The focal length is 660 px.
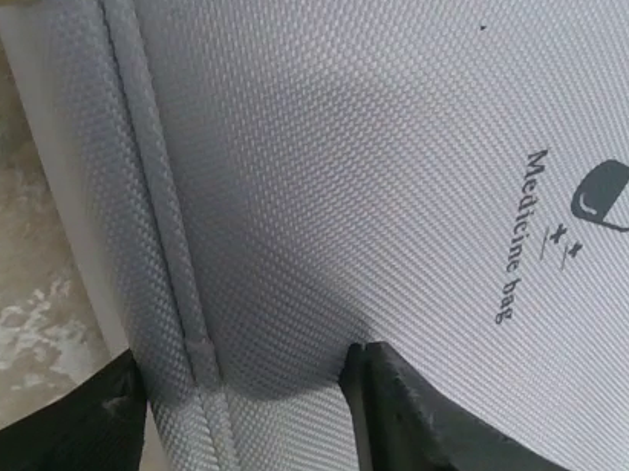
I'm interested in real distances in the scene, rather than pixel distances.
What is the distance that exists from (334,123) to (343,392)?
0.060 m

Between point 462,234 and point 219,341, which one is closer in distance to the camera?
point 219,341

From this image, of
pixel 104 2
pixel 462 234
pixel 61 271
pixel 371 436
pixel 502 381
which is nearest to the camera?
pixel 104 2

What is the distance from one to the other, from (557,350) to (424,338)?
51 mm

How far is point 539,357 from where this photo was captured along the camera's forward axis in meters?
0.179

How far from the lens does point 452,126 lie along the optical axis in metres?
0.136

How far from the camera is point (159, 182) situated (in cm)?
11.1

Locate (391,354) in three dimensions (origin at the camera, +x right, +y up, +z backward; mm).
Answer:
(16, -25, -136)

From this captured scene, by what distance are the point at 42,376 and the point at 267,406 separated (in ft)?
0.341

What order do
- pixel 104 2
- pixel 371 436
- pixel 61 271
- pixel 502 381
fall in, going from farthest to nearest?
pixel 61 271, pixel 502 381, pixel 371 436, pixel 104 2

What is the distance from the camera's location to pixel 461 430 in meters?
0.095

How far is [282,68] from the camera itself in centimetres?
11.4

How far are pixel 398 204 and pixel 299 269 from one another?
0.082 ft

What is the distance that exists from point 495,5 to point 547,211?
5.3 centimetres

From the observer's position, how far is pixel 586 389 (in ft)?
0.642

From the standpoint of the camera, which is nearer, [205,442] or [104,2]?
[104,2]

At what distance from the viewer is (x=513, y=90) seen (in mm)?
141

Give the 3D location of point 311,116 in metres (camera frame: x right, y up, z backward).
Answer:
(-0.001, 0.022, -0.120)

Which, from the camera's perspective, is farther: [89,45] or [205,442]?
[205,442]

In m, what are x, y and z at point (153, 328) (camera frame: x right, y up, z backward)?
(-0.030, -0.017, -0.122)

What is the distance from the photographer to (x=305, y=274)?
5.18 inches

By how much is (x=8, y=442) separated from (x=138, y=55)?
0.196 ft

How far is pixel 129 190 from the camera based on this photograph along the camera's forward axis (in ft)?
0.361
